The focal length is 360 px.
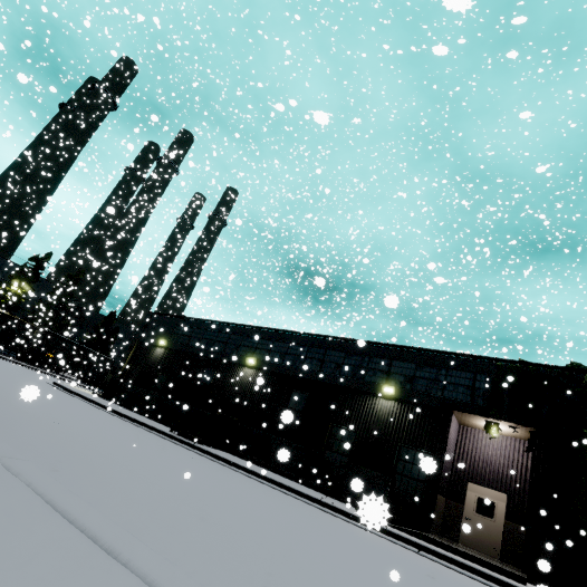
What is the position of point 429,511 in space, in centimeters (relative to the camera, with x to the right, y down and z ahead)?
(546, 889, 1379)

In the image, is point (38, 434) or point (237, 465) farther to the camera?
point (237, 465)

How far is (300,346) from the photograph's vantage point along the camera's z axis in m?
21.5

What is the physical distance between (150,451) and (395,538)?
27.0ft

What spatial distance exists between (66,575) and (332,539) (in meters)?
7.05

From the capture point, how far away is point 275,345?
73.8 ft

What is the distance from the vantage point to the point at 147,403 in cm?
2529

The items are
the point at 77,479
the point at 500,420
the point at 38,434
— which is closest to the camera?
the point at 77,479

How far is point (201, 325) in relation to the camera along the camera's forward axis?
26838 millimetres

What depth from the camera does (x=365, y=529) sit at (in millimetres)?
10817

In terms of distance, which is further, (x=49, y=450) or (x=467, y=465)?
(x=467, y=465)

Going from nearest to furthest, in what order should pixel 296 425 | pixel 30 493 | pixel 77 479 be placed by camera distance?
1. pixel 30 493
2. pixel 77 479
3. pixel 296 425

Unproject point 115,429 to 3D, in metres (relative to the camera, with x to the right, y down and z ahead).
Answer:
(-6.45, 5.03, 12.59)

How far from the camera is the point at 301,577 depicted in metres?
4.10

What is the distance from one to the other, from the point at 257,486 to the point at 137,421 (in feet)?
30.6

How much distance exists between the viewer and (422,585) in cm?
623

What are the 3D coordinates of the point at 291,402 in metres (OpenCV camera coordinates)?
(-0.08, 6.24, 19.49)

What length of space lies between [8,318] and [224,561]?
57.4m

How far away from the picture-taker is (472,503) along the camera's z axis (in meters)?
15.0

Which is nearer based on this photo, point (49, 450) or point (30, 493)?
point (30, 493)

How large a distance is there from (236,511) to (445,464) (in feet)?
38.9

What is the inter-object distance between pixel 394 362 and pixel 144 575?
56.7ft

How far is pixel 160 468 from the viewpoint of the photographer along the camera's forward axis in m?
7.96
